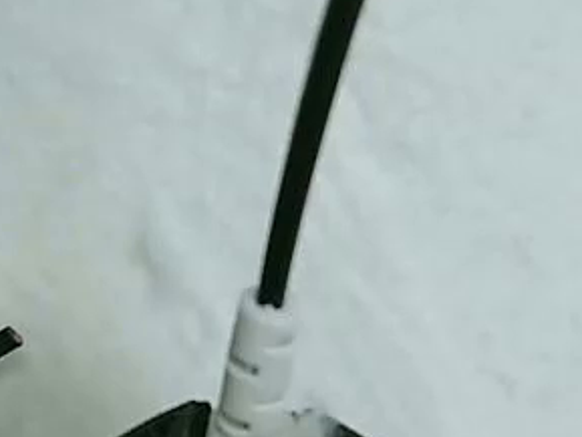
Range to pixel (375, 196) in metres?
0.189
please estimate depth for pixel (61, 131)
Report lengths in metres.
0.197
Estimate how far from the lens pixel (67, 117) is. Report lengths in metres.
0.198
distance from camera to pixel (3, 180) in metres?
0.197
